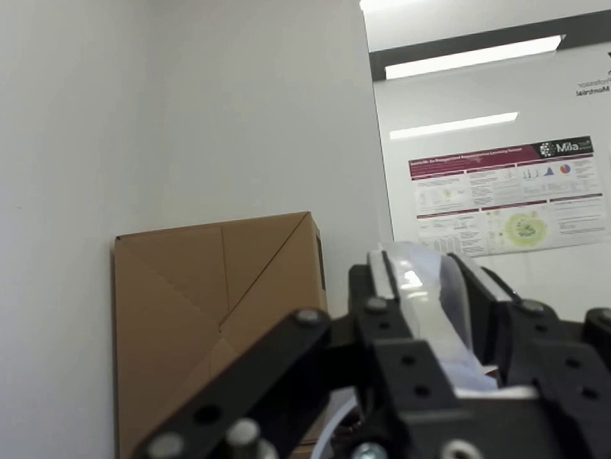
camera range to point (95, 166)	0.990 m
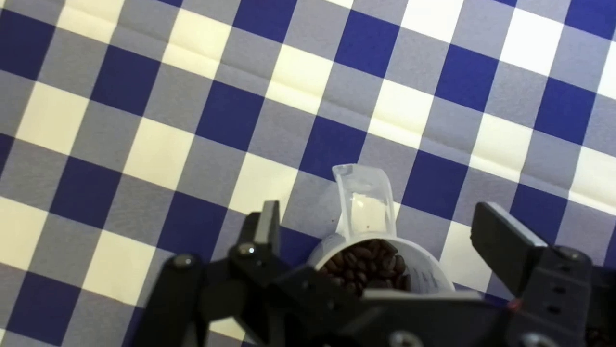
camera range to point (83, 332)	0.252 m
